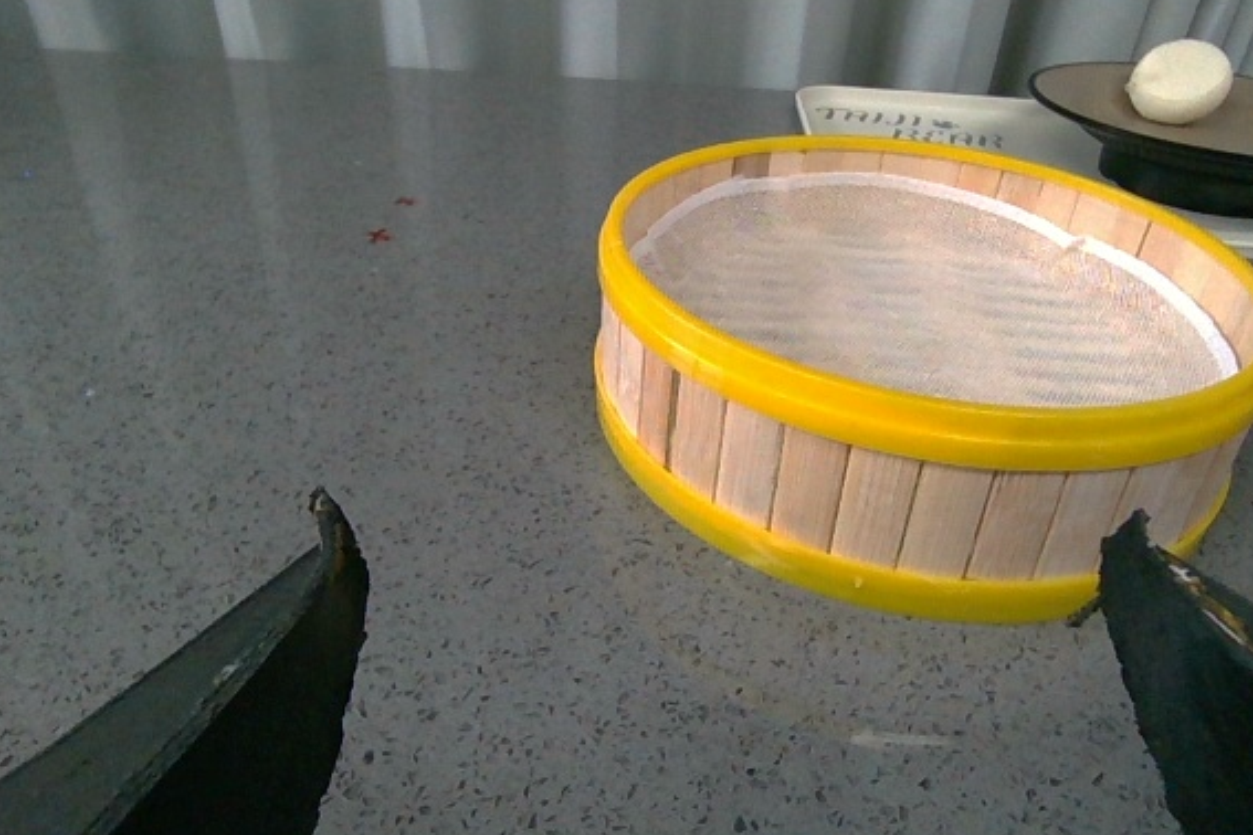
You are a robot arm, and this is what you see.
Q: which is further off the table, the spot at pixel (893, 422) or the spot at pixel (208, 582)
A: The spot at pixel (893, 422).
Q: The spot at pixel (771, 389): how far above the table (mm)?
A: 60 millimetres.
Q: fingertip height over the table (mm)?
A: 105 millimetres.
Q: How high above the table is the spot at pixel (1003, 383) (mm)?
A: 28 millimetres.
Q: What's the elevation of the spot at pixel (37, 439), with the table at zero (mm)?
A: 0 millimetres.
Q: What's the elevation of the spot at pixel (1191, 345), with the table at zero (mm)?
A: 37 millimetres.
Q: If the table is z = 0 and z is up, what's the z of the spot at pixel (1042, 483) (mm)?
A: 48 millimetres.
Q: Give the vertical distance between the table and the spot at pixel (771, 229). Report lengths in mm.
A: 35 millimetres.
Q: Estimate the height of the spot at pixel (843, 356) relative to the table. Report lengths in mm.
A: 29 millimetres.
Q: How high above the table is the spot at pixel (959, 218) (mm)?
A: 41 millimetres.
